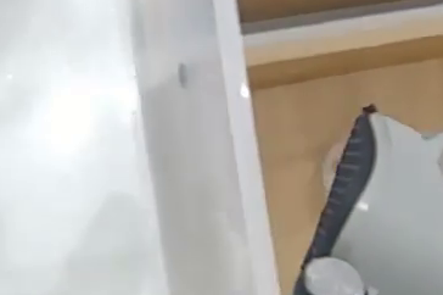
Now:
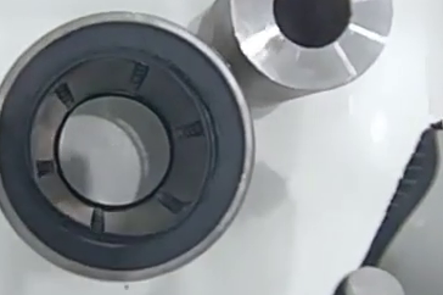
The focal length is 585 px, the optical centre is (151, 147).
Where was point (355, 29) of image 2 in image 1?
out of view
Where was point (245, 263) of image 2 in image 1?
[5, 84]
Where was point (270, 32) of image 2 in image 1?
out of view
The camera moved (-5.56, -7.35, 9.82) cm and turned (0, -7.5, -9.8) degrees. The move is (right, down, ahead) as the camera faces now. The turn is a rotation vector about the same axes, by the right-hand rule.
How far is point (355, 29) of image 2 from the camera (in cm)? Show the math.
Same point in image 1: out of view, so can't triangulate
Estimated depth ≈ 13.3 cm
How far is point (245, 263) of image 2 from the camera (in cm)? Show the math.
Same point in image 1: (5, 84)
Lens distortion: small
Corrected for the turn = (5, 84) rotated by (0, 7.5, 9.8) degrees = (96, 68)
Shift in y = 68 − 263 = -195 px
Pixels from centre = 68 − 147 = -79 px
Depth = (focal length × move down − pixels from centre × move ahead) ÷ shift = (585 × (-7.35) − (-79) × 9.82) ÷ (-195) = (-4299.75 − (-775.78)) ÷ (-195) = -3523.97 ÷ (-195) = 18.1 cm
